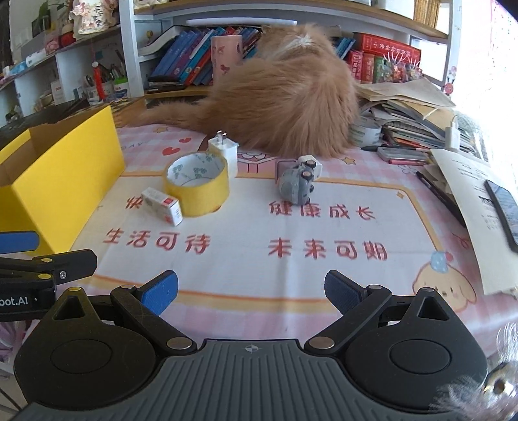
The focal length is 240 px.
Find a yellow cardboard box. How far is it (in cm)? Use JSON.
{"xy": [65, 174], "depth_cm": 22.7}
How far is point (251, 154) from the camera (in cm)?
39.7
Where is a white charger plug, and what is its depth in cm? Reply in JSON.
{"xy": [224, 151], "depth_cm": 30.9}
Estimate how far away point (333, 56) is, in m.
0.370
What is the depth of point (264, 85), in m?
0.343
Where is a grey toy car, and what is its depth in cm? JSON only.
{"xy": [296, 185], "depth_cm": 27.6}
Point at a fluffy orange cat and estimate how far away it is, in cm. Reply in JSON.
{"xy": [285, 99], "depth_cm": 34.4}
